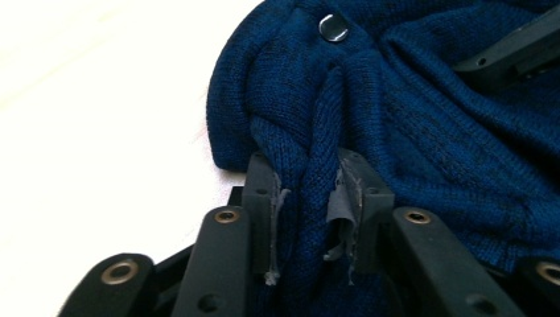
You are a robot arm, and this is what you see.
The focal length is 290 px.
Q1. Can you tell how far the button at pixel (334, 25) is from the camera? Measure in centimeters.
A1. Approx. 11.6 centimeters.

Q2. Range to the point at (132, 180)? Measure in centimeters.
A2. Approx. 11.6 centimeters.

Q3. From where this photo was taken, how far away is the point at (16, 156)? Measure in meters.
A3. Approx. 0.119 meters.

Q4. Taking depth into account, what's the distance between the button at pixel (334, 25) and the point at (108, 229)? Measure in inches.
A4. Approx. 4.7 inches.

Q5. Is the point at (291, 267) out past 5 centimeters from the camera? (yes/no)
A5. Yes.

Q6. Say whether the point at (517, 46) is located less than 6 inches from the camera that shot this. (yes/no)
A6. Yes.

